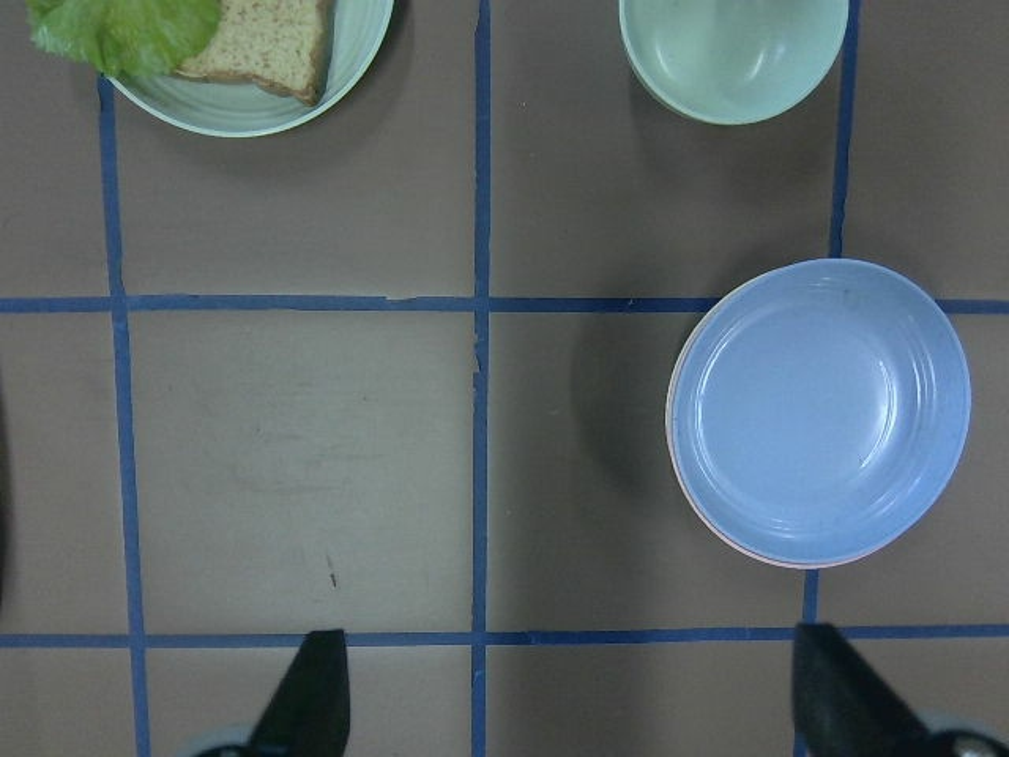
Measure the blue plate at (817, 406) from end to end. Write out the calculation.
Actual size ≈ 20.3 cm
Opposite edges: (679, 482), (958, 342)
Apparent size = √((958 - 679)² + (482 - 342)²) = 312 px
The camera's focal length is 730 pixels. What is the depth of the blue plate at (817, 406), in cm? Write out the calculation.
Depth = focal length · actual size / apparent size = 730 · 20.3 / 312 = 47.5 cm
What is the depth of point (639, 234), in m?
0.497
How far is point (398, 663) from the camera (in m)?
0.528
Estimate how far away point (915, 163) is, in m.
0.498
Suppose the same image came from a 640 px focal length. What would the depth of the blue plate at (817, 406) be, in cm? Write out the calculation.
Depth = focal length · actual size / apparent size = 640 · 20.3 / 312 = 41.6 cm
